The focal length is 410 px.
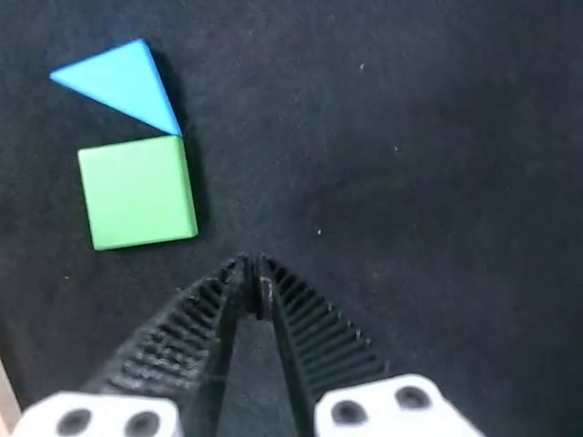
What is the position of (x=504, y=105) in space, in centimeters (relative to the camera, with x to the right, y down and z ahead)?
(7.5, -3.7, 14.3)

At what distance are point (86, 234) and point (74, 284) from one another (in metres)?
0.019

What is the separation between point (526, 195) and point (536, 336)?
50mm

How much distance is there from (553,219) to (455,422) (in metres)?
0.102

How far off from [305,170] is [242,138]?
2.5 centimetres

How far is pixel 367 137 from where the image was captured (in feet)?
0.477

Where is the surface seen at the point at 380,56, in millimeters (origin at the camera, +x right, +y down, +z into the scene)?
(33, -54, 144)

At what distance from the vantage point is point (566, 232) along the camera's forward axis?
144 millimetres

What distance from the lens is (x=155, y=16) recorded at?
14.7cm

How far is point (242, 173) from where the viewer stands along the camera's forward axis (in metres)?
0.148

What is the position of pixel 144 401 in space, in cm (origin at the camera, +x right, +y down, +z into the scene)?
(-2.6, 3.4, 7.5)

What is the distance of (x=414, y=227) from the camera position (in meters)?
0.146

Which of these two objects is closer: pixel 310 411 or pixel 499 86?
pixel 310 411

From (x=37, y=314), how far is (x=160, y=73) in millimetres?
100

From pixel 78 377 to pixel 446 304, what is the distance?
0.453 ft

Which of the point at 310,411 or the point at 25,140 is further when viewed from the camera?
the point at 25,140

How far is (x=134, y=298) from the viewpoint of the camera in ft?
0.501

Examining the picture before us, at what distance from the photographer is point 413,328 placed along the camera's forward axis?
14.8 cm

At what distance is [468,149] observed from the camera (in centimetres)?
14.4

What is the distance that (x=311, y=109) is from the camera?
146 millimetres
